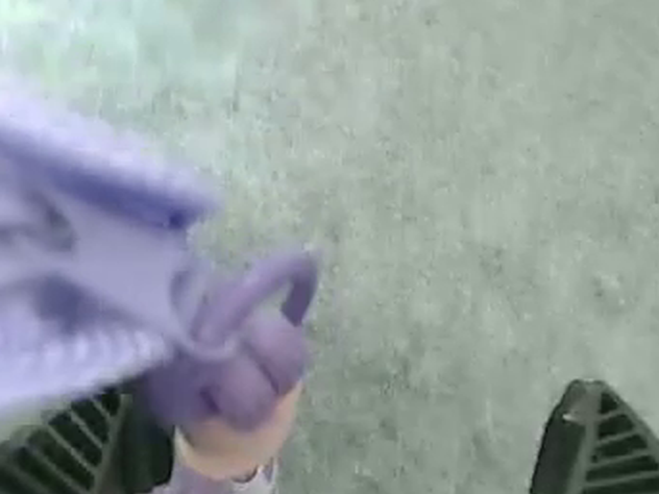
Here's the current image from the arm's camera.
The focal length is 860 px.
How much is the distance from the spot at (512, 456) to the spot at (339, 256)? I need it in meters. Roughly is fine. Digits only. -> 0.08
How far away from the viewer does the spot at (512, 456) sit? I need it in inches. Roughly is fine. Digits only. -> 10
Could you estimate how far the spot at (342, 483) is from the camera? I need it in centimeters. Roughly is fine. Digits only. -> 24
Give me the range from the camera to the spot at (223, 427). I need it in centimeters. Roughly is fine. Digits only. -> 12
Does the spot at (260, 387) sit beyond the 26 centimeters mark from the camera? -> No.
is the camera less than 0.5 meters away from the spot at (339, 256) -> Yes.
